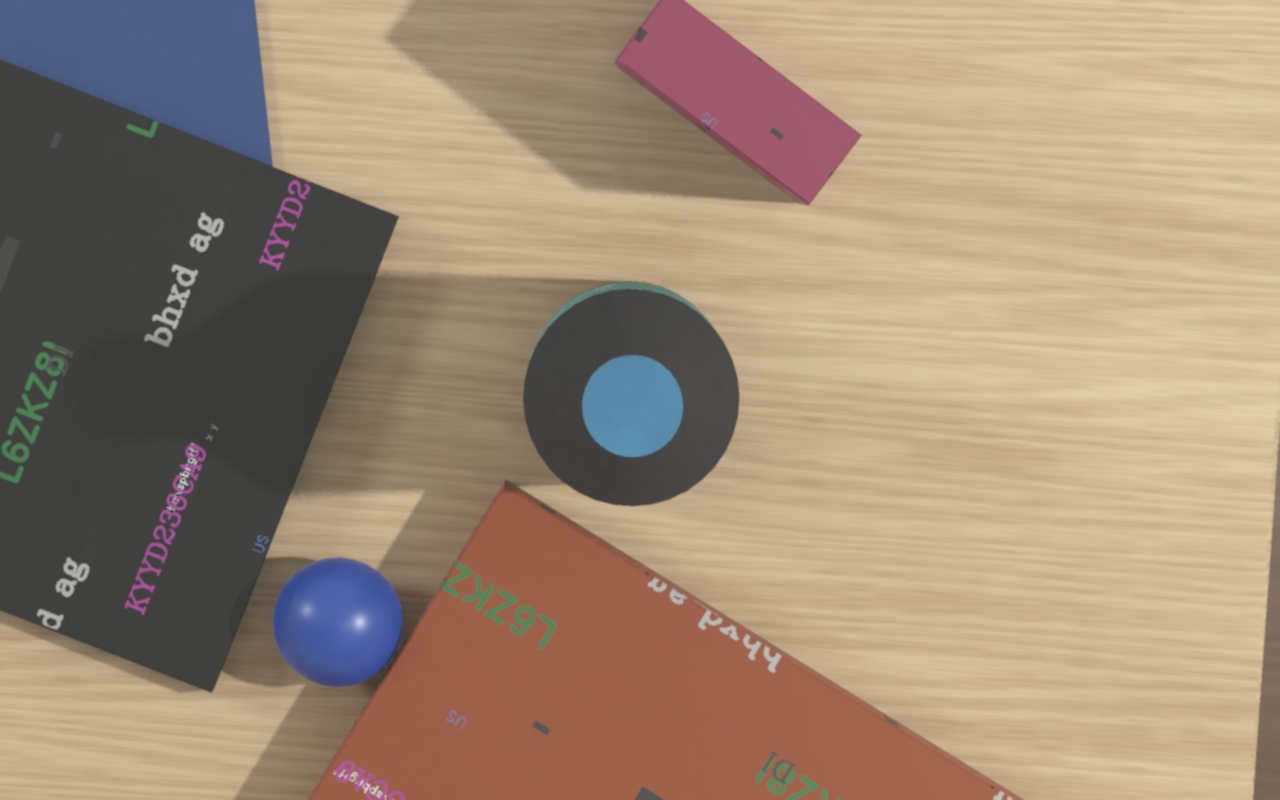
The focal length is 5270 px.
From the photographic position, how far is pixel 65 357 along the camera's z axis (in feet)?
5.718

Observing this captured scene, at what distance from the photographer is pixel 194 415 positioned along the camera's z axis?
174.4 centimetres

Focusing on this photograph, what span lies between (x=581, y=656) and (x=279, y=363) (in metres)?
0.139

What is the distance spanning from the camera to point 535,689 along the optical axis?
5.683ft

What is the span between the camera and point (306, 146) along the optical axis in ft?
5.755

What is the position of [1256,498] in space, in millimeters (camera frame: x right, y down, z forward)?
(206, 33, 1762)

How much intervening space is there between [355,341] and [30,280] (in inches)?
4.31

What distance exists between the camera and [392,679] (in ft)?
5.681

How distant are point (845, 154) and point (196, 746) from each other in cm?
30.4

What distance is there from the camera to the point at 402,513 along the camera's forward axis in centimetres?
176.0

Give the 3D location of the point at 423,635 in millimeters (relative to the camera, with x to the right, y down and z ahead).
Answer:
(-71, 77, 1731)

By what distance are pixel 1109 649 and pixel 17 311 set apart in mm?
380

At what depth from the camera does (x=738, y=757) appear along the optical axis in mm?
1734

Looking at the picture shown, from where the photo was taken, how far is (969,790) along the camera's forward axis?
173.5 cm
